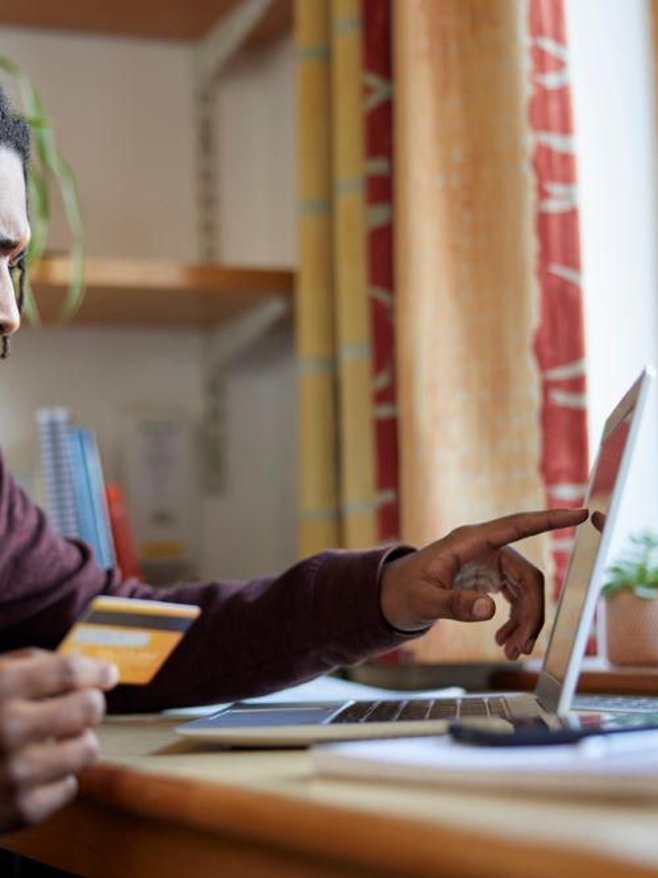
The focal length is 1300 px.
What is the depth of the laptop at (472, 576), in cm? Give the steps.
Endpoints: (177, 733), (647, 371)
Real size ≈ 38.6 cm
Size in the image = sqrt((647 - 177)^2 + (733 - 371)^2) = 593 px
Depth = focal length * real size / size in the image = 1300 * 38.6 / 593 = 84.6 cm
